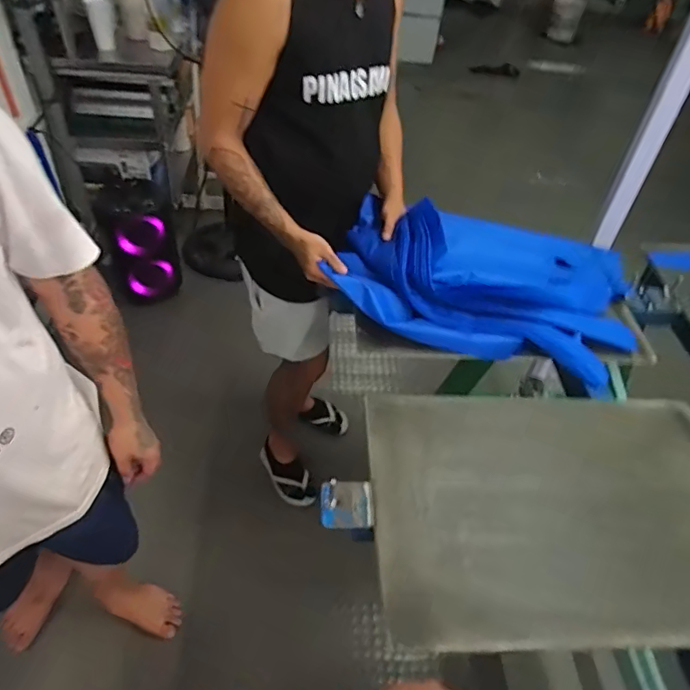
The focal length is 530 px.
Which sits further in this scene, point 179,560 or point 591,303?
point 179,560

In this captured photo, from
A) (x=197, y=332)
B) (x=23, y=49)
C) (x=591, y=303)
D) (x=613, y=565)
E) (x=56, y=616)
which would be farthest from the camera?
(x=197, y=332)

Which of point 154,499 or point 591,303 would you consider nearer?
point 591,303

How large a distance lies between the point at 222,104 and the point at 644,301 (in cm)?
97.6

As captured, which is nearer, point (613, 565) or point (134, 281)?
point (613, 565)

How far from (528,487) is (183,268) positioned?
5.502ft

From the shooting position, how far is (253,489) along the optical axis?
164.4 cm

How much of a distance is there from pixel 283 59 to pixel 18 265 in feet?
1.835

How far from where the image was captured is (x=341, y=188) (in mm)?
1080

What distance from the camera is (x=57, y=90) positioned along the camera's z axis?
1.958 meters

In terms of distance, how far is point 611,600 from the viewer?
2.432ft

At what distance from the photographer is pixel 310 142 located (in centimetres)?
101.2

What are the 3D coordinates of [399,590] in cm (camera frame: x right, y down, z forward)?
(7.2, 32.7, 70.5)

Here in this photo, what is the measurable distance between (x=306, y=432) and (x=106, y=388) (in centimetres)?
99.0

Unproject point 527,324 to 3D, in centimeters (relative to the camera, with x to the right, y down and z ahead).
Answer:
(33.9, -3.7, 98.4)

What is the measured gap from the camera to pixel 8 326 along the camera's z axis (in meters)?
0.673

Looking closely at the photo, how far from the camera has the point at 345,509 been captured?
77.3 cm

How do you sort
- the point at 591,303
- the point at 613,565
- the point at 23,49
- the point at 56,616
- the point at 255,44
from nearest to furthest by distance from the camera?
the point at 613,565, the point at 255,44, the point at 591,303, the point at 56,616, the point at 23,49

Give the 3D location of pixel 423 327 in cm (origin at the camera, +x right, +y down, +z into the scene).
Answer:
(14.7, -3.3, 99.7)

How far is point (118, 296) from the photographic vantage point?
210.0 cm

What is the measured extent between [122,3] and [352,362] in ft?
5.395

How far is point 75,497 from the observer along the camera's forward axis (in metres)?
0.864

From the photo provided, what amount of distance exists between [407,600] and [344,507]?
5.90 inches
